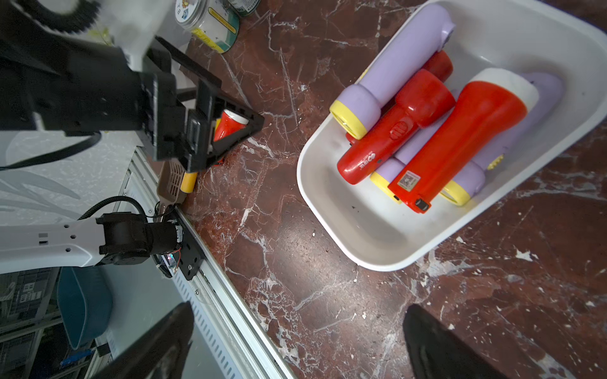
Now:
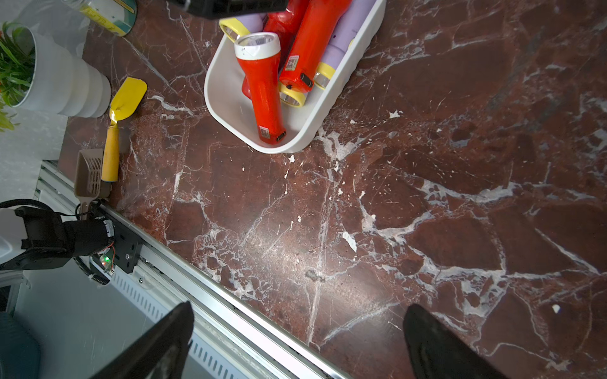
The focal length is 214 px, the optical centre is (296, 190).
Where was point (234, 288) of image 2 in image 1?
[279, 345]
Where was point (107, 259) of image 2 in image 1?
[172, 256]
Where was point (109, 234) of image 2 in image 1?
[178, 240]
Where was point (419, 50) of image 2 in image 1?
[590, 187]
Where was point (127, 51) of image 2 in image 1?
[222, 70]
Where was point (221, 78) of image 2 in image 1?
[317, 147]
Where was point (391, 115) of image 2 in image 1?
[518, 254]
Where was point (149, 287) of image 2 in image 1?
[202, 301]
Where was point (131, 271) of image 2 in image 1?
[190, 279]
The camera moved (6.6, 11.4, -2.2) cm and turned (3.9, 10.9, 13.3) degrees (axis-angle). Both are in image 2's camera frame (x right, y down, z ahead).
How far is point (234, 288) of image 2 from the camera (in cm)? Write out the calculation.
Same point in image 1: (279, 345)
Lens distortion: small, but non-square pixels can throw off triangulation
Depth ≈ 34.0 cm
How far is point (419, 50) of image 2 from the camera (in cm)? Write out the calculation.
Same point in image 1: (590, 187)
Lens distortion: small, but non-square pixels can throw off triangulation
Depth ≈ 25.7 cm
